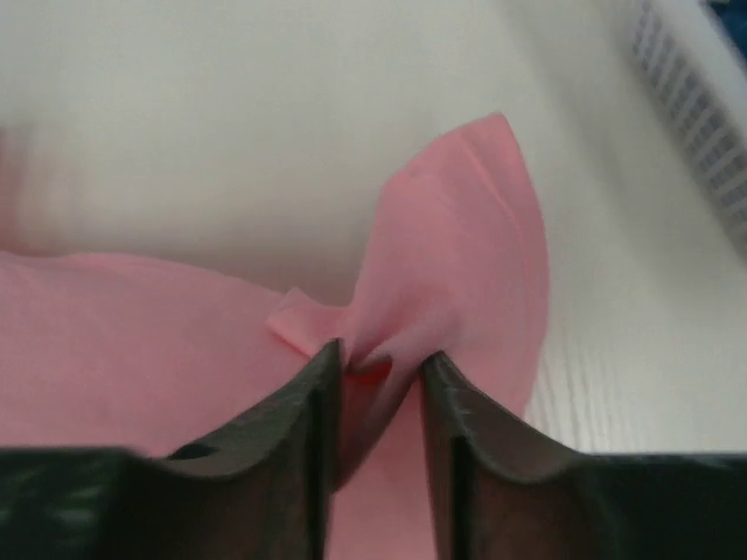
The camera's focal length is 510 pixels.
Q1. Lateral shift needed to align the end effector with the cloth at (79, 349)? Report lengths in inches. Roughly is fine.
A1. 6 inches left.

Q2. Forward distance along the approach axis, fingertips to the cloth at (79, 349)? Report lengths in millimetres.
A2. 66 millimetres.

